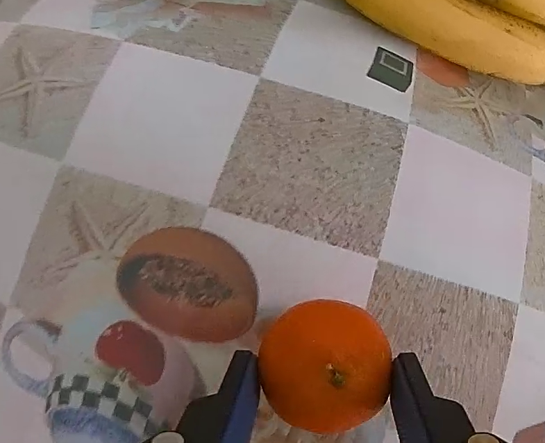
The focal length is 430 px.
In camera coordinates, the checkered tablecloth at pixel (327, 151) has a depth of 6.7in.
Between pixel (516, 135) and pixel (241, 309), the one closer to the camera is pixel (241, 309).
Pixel (346, 134) sits 6.8in from the camera.
The distance of pixel (216, 427) from the checkered tablecloth at pixel (327, 151) is about 4.6in.
Pixel (216, 427) has a depth from the camera of 3.3in.
Pixel (314, 245) lies at roughly 6.3in from the camera.
The z-distance from the camera to pixel (162, 144) is 6.6in.
